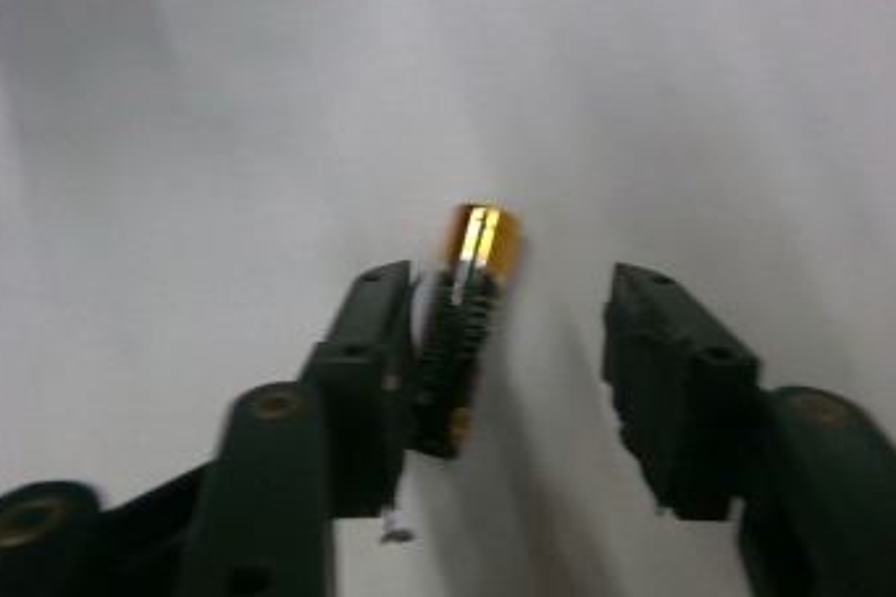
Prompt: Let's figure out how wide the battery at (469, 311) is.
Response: 1.1 cm

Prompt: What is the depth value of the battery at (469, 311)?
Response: 11.1 cm

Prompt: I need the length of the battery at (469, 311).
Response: 5.0 cm

